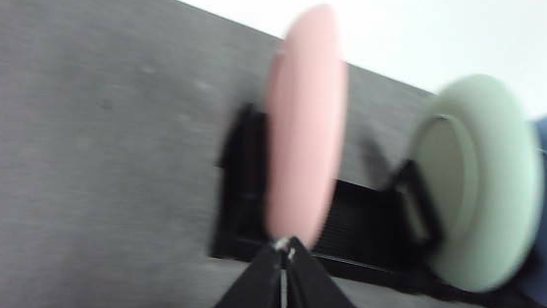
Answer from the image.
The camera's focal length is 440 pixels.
How long is the green plate near (473, 149) physically?
(A) 3.9 centimeters (B) 17.5 centimeters (C) 8.3 centimeters
Answer:
B
